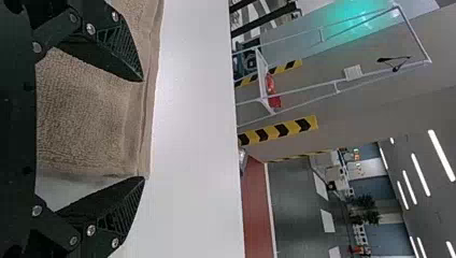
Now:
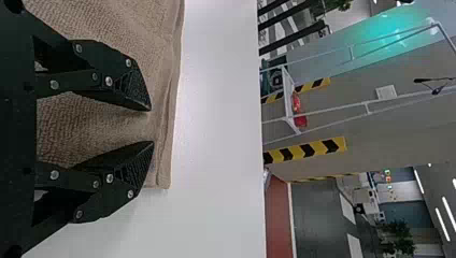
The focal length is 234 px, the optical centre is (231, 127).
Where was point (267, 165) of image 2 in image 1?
[243, 146]
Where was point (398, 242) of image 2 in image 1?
[366, 214]
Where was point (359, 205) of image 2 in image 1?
[331, 183]
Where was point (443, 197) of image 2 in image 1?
[403, 170]
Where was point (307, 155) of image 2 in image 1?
[281, 134]
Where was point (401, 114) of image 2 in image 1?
[366, 92]
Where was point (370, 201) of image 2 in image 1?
[341, 178]
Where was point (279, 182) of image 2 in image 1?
[256, 162]
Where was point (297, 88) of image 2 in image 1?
[271, 70]
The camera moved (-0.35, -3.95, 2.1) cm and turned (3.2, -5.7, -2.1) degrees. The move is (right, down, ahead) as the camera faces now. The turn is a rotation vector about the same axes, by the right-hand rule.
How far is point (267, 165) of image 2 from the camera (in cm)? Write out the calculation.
Same point in image 1: (243, 146)
Lens distortion: small
Corrected for the turn = (243, 146) rotated by (-3.2, 5.7, 2.1) degrees = (266, 160)
Parallax in y = 160 - 165 = -5 px, too small to triangulate
Depth by eye ≈ 227.5 cm
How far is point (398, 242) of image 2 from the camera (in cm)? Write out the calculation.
Same point in image 1: (366, 214)
Lens distortion: small
Corrected for the turn = (366, 214) rotated by (-3.2, 5.7, 2.1) degrees = (399, 241)
Parallax in x = 399 - 398 = 1 px, too small to triangulate
Depth by eye ≈ 1017.2 cm
